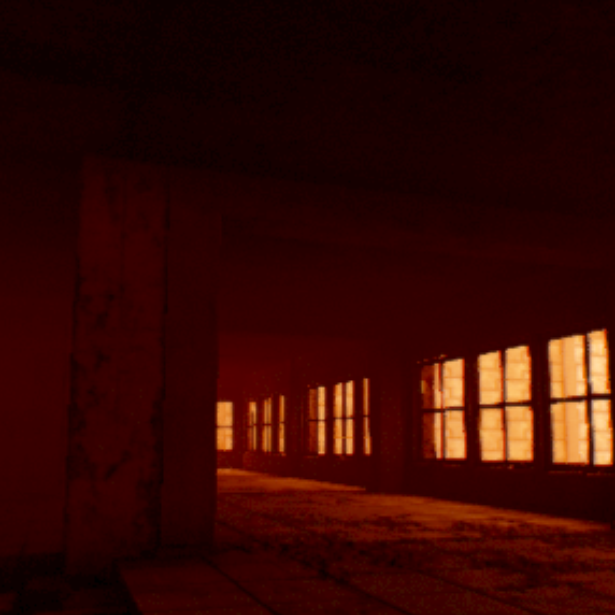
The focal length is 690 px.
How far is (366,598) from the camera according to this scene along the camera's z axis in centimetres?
318

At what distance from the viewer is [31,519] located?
6255 millimetres

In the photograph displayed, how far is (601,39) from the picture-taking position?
3470 mm

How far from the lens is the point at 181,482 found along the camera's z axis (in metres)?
4.47

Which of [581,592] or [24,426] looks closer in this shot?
[581,592]

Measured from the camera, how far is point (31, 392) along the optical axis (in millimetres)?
8850

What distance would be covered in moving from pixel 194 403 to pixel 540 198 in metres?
3.15

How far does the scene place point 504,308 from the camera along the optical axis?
28.1ft

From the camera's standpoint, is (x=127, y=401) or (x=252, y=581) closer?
(x=252, y=581)

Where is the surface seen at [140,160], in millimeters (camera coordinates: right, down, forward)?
(-1154, -990, 4745)

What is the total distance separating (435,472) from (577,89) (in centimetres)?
685

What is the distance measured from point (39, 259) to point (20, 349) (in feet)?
7.31

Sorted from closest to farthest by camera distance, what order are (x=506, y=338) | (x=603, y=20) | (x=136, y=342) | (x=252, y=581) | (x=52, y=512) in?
(x=603, y=20) < (x=252, y=581) < (x=136, y=342) < (x=52, y=512) < (x=506, y=338)

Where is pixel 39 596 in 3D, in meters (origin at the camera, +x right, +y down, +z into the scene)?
(-1.53, 1.65, 3.72)

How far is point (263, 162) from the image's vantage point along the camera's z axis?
4.82m

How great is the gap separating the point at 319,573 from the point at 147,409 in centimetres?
156

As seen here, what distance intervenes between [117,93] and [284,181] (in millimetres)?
1574

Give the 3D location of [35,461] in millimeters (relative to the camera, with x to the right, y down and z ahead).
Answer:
(-3578, 2032, 8699)

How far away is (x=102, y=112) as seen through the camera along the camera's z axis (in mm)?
4097

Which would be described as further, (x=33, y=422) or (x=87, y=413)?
(x=33, y=422)

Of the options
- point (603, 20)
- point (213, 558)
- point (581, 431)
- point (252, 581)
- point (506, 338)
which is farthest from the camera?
point (581, 431)

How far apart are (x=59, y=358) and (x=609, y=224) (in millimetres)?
6754

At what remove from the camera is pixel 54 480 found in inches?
344
